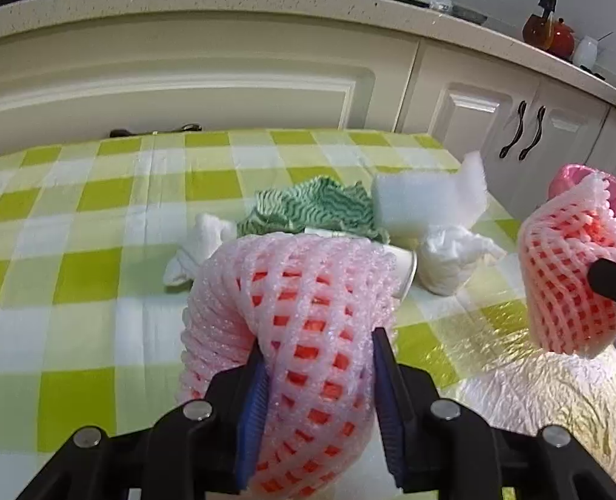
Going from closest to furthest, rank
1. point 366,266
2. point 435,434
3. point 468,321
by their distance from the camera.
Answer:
point 435,434 < point 366,266 < point 468,321

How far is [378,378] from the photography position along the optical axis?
0.098 metres

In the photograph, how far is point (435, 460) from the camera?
6.4 cm

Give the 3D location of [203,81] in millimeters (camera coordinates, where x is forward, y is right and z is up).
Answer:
(441, -138, 220)

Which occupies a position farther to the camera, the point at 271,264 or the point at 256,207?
the point at 256,207

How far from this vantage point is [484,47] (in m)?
0.466

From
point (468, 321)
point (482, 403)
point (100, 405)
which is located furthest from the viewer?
point (468, 321)

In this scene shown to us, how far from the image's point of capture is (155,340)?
23.0cm

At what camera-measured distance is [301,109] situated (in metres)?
0.506

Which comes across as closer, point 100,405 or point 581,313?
point 581,313

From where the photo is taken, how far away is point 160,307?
25.1 centimetres

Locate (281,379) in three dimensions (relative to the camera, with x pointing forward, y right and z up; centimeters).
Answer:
(9.7, -0.7, -3.5)

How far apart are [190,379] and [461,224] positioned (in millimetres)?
249

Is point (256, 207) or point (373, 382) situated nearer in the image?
point (373, 382)

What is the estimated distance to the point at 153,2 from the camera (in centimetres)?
32.7

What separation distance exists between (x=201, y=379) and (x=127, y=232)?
222mm

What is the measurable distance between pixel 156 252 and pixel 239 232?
79 millimetres

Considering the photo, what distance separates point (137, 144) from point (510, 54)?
573 mm

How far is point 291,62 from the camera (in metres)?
0.455

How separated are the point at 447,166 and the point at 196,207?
34.6 cm

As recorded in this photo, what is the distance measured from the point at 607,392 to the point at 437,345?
0.180 metres

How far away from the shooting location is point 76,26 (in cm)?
32.6

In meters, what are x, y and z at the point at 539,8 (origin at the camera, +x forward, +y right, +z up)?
(0.776, 0.680, 0.720)
